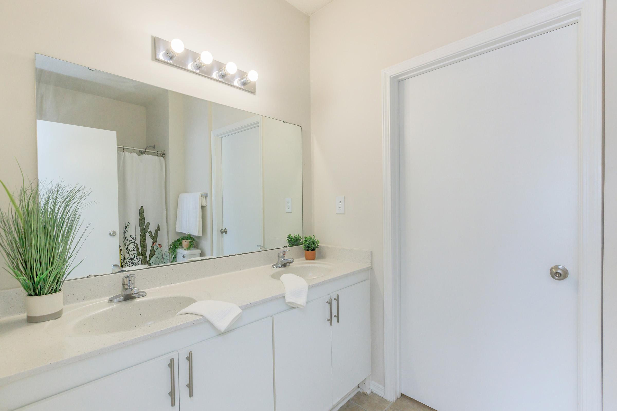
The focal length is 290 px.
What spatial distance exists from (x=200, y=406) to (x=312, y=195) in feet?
4.88

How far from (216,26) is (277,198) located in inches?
42.5

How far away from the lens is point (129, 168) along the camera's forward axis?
1348 millimetres

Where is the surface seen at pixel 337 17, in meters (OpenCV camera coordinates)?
(0.20, -1.30, 2.02)

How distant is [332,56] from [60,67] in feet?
5.10

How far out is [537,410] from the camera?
1348 mm

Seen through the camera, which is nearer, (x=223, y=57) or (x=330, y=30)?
(x=223, y=57)

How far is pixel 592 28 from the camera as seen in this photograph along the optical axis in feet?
3.77

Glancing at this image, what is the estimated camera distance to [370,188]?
72.9 inches

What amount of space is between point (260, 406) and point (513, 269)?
131 centimetres

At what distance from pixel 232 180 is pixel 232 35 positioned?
0.87 metres

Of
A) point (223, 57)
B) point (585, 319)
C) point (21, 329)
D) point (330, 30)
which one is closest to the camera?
point (21, 329)

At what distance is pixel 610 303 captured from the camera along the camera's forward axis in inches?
44.6

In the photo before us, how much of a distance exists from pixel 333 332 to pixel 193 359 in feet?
2.56

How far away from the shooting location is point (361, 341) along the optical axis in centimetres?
175

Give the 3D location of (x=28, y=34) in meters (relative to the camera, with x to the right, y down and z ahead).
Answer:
(-1.06, -0.65, 1.11)

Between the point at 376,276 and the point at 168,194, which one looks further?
the point at 376,276

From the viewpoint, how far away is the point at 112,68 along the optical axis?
51.1 inches

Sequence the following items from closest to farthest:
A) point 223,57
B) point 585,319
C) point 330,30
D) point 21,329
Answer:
point 21,329 < point 585,319 < point 223,57 < point 330,30

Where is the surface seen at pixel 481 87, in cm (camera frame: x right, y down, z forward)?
(88, -60, 149)

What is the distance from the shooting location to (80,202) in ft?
3.95

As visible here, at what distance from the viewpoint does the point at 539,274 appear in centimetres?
134

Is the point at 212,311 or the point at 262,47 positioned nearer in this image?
the point at 212,311
